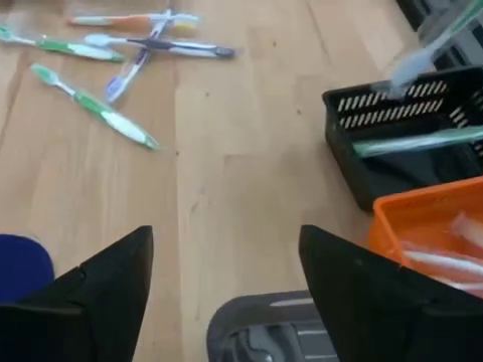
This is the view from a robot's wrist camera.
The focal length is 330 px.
**How far must I push the gripper forward so the fingertips line up with the black basket at (455, 99)? Answer in centimetres. Digits only.**
22.7

**Which way is the black basket at (455, 99) from the fingertips, left or right, and how far? Answer in centimetres.**
right: 24.4

**What's the left-right, up-down, front-back correction to get the jaws on the toothbrush at (88, 102)? Answer in centimetres.**
left: 12.9, then up: 1.3, then forward: 27.5

**wrist cam says up or down from the tool axis for the black basket at (455, 99)?**
up

**How far is the orange basket at (417, 214) from where the fingertips are? Answer in centimetres. Digits only.**
22.3

